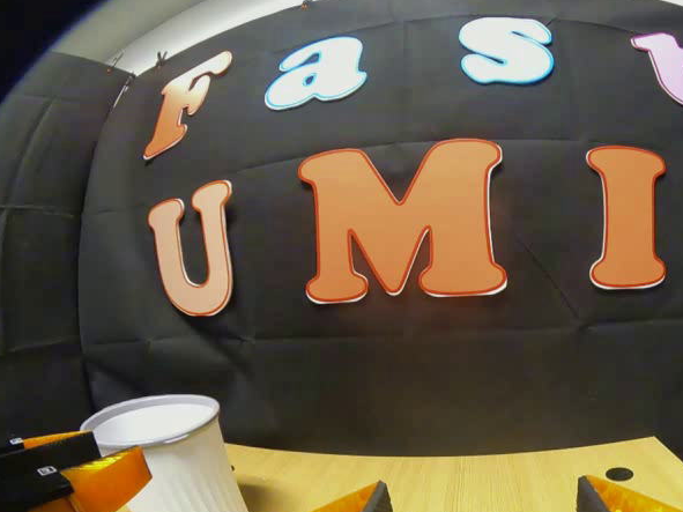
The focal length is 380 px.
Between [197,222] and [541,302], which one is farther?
[197,222]

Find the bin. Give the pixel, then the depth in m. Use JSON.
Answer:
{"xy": [173, 473], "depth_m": 0.324}

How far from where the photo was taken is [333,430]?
2.183 feet

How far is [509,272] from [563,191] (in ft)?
0.63

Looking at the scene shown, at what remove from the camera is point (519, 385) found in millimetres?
557

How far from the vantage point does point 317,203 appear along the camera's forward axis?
68.5 cm

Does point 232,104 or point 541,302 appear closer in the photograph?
point 541,302

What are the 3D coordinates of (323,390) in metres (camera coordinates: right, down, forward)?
(-0.043, 0.275, 0.673)

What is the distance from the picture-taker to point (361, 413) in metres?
0.65

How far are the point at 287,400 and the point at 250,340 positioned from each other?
5.98 inches

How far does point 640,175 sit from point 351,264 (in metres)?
0.55

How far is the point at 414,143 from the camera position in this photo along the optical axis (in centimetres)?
65.1

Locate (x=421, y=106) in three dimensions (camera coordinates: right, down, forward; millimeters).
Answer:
(123, -325, 665)

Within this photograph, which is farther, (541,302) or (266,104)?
(266,104)

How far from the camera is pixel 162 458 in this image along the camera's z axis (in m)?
0.33

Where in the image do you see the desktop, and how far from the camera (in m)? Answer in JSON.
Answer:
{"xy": [480, 502], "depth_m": 0.427}

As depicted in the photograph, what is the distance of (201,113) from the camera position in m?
0.88

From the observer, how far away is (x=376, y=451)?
24.95 inches

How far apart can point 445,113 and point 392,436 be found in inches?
26.89
